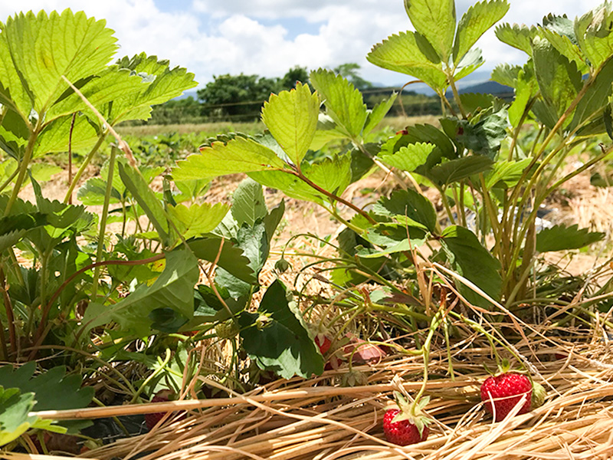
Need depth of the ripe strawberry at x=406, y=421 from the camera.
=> About 48.2 cm
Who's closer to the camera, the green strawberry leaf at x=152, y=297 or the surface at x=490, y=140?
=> The green strawberry leaf at x=152, y=297
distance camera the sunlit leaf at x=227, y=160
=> About 51.1 cm
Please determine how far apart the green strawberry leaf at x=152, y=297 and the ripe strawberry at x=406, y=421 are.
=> About 17.9 cm
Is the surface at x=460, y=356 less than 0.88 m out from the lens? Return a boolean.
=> True
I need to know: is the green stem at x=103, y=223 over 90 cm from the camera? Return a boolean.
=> False
